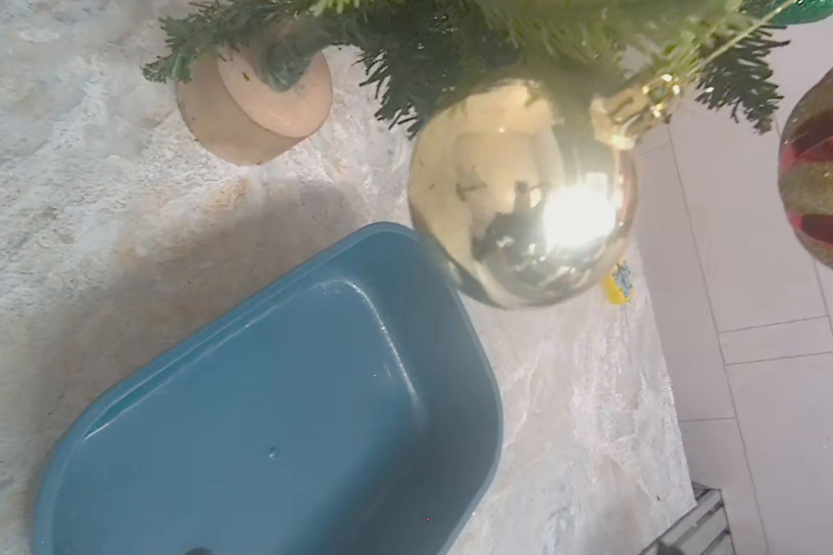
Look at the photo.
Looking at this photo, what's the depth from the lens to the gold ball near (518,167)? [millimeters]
132
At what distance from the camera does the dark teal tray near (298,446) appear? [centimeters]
34.0
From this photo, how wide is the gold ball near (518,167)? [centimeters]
5.2
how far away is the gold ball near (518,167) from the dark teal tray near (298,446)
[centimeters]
26.4
